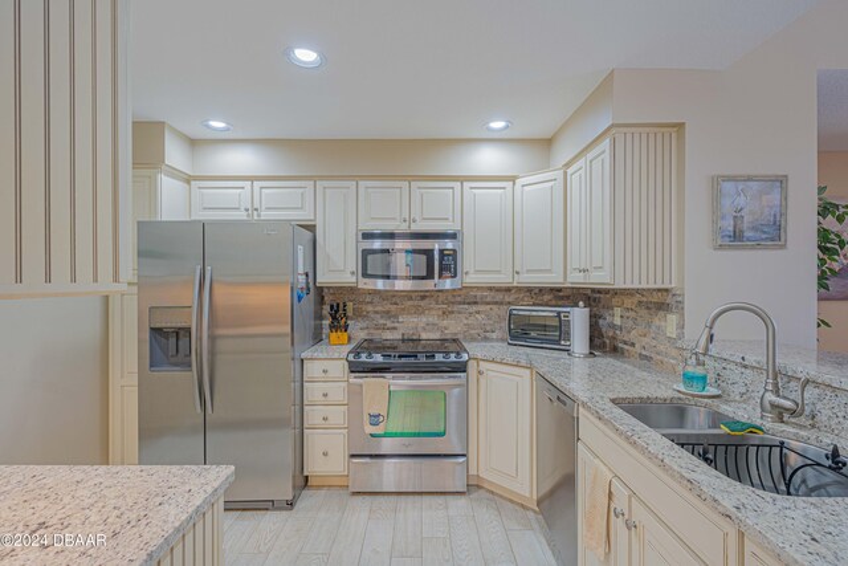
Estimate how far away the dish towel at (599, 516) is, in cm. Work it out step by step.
Edges: (600, 462), (597, 558)
Physical span ≈ 36.2 cm
Span in pixels = √((600 - 597)² + (558 - 462)²) = 96 px
Focal length ≈ 390 px
Distance from the camera = focal length · physical span / span in pixels = 390 · 36.2 / 96 = 147.1 cm
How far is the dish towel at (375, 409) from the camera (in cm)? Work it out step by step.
Edges: (375, 378), (375, 434)
Physical span ≈ 36.9 cm
Span in pixels = 434 - 378 = 56 px
Distance from the camera = focal length · physical span / span in pixels = 390 · 36.9 / 56 = 257.0 cm
